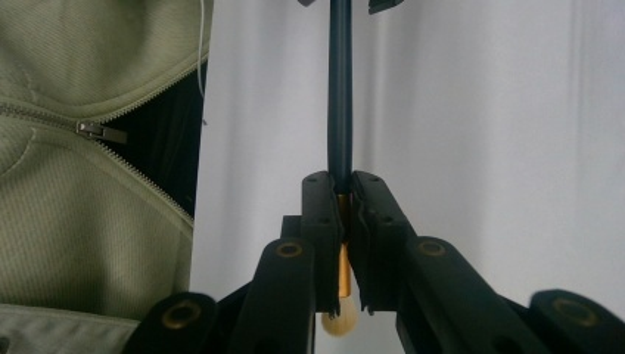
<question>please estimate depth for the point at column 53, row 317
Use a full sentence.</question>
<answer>Along the camera's viewing axis, the point at column 53, row 317 is 177 mm out.</answer>
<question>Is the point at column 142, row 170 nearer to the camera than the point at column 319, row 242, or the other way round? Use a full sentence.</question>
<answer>For the point at column 319, row 242 versus the point at column 142, row 170, closer to the camera is the point at column 319, row 242.</answer>
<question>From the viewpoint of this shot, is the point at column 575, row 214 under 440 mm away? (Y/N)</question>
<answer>Y</answer>
